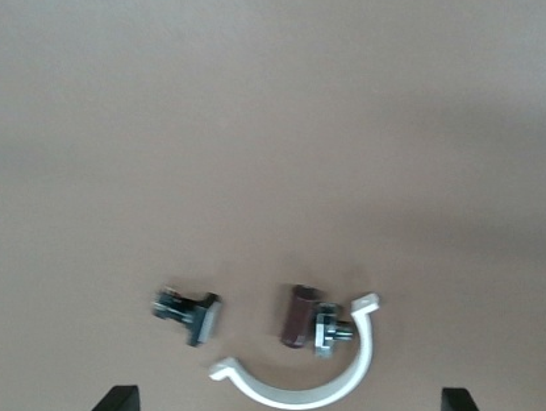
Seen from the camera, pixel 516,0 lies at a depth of 0.434 m.
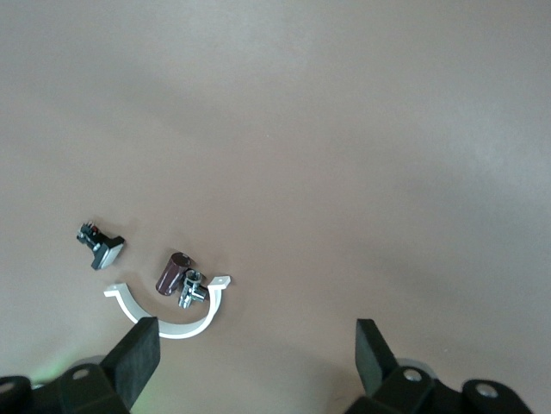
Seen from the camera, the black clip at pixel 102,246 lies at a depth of 0.474 m.
